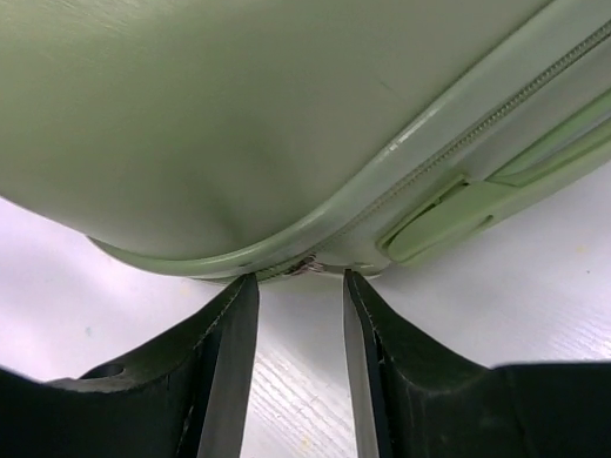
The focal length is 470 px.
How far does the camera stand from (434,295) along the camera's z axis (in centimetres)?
25.3

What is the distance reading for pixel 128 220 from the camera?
0.413 feet

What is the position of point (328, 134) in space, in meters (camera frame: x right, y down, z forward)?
(0.005, -0.022, 0.110)

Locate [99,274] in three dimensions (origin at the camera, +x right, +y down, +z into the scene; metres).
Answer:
(-0.156, 0.035, 0.354)

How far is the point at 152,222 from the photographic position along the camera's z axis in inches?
5.00

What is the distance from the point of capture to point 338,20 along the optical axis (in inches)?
3.60

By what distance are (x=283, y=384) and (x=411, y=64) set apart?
0.212m

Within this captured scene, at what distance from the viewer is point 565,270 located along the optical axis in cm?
23.2

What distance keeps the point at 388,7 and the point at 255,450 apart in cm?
24.2

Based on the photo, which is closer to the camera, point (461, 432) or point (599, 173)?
point (461, 432)

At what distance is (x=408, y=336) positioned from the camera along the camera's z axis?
9.3cm

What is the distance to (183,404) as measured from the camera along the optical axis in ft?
0.230

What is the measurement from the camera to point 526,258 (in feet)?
0.791

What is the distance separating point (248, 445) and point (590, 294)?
19.8cm

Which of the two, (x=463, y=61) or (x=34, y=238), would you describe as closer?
(x=463, y=61)

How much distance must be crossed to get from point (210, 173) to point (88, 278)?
28.5cm

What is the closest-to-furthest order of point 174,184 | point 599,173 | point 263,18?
point 263,18
point 174,184
point 599,173

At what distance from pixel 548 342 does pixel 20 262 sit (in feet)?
1.305

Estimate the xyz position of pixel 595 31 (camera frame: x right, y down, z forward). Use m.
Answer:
(0.066, -0.045, 0.103)

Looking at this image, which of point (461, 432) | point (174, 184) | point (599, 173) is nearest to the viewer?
point (461, 432)

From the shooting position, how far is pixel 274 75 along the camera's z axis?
0.321 ft

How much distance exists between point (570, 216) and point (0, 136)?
248 mm
